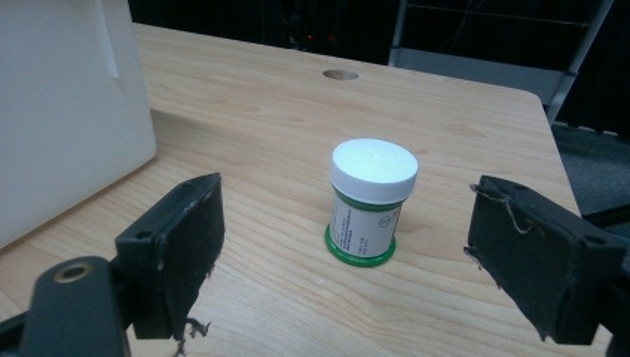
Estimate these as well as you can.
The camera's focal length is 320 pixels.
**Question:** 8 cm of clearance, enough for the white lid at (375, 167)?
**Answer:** Yes.

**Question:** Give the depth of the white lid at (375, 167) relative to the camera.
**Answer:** About 14.7 cm.

